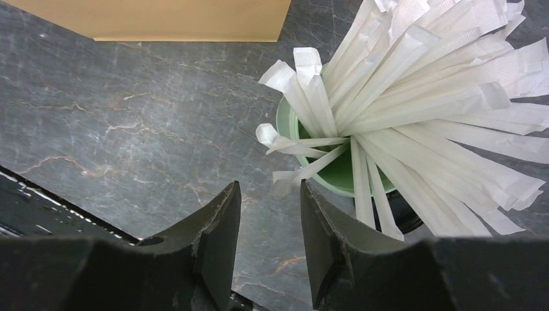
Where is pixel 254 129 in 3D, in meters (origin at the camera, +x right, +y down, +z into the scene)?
(-0.024, -0.033, 0.349)

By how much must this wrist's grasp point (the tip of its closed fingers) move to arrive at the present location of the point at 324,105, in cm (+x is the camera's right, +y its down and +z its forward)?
(3.3, -4.8, 2.6)

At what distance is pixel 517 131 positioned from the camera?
15.0 centimetres

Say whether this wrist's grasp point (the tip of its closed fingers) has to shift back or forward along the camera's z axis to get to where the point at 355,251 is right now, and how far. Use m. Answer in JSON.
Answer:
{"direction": "back", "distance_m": 0.089}

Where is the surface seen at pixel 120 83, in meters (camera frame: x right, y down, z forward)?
(-0.181, -0.086, 0.329)

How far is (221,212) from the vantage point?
100mm

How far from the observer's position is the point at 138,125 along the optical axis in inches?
13.33

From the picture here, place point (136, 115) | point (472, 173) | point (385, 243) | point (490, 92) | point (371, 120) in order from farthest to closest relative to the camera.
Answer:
point (136, 115) > point (371, 120) > point (472, 173) > point (490, 92) > point (385, 243)

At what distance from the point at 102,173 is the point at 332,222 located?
1.125 ft

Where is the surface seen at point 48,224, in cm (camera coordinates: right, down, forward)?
(-28.3, 8.6, 34.9)

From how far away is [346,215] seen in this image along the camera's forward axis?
3.88 inches

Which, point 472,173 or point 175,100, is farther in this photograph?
point 175,100

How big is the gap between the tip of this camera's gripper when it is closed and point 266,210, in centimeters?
22.6

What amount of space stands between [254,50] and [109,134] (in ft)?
0.666

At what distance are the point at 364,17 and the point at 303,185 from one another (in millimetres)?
87

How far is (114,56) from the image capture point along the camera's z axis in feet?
1.063

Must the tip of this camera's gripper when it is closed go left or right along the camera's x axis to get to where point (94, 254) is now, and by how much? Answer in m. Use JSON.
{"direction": "left", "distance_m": 0.020}

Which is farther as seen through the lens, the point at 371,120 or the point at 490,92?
the point at 371,120

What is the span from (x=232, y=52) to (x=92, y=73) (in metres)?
0.165

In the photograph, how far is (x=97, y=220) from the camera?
1.163ft

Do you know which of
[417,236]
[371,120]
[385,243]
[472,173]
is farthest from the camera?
[417,236]

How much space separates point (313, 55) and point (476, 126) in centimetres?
10.7

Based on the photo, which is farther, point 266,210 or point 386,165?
point 266,210

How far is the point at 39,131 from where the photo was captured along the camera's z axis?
33.1 centimetres

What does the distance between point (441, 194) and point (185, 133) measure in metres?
0.279

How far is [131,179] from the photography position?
348 millimetres

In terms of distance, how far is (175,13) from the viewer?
0.740 feet
